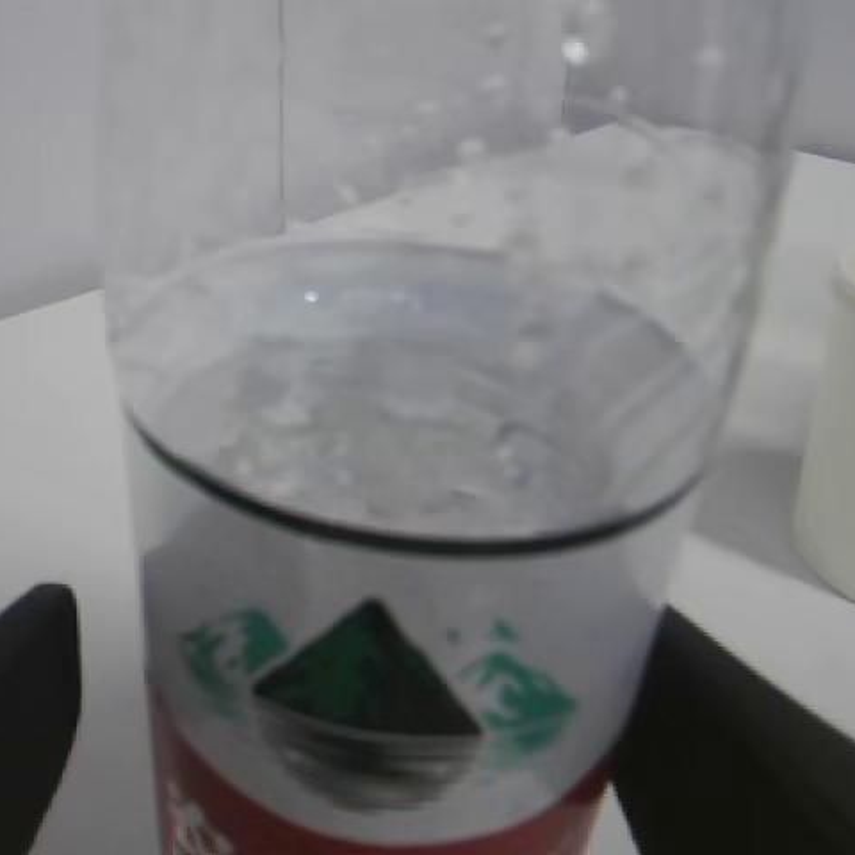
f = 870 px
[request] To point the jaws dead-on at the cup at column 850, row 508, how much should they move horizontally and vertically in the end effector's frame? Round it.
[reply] right 13 cm, down 4 cm
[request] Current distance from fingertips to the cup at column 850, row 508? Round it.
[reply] 17 cm
